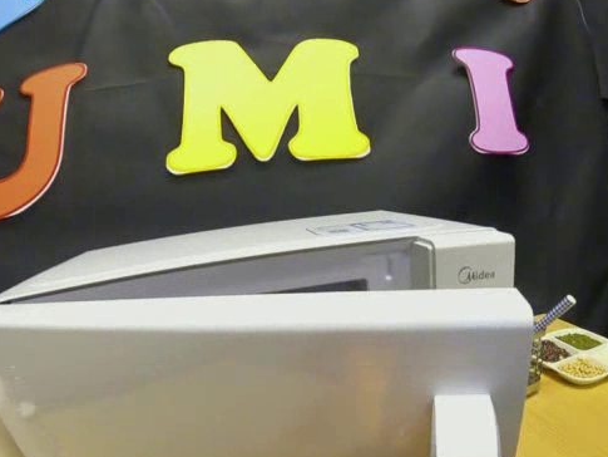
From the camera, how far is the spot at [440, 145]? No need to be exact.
715 mm.
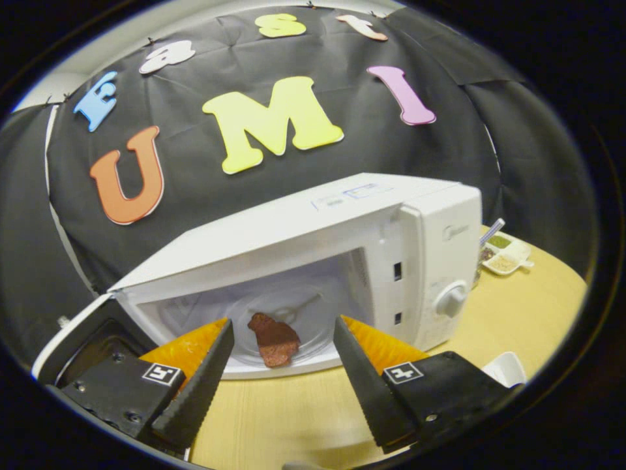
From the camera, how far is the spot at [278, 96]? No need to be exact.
479 mm.
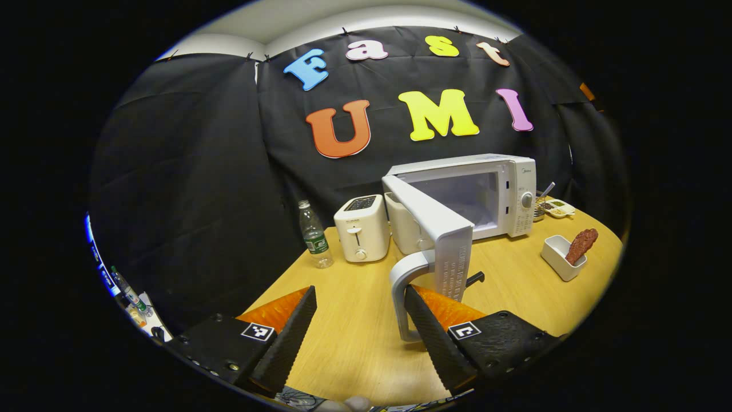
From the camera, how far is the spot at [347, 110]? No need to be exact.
701 mm.
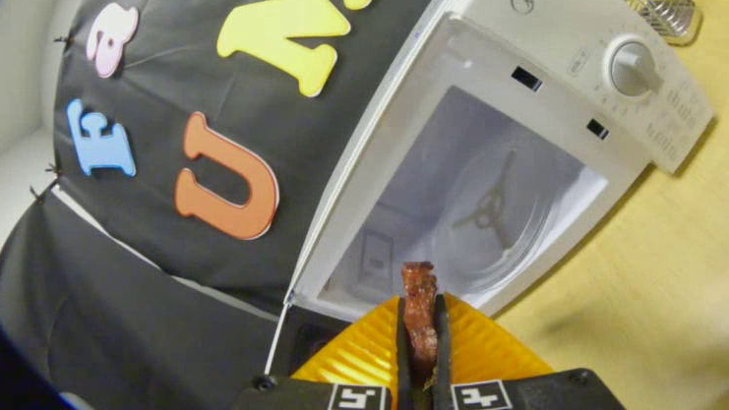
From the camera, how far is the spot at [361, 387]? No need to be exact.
69 mm.
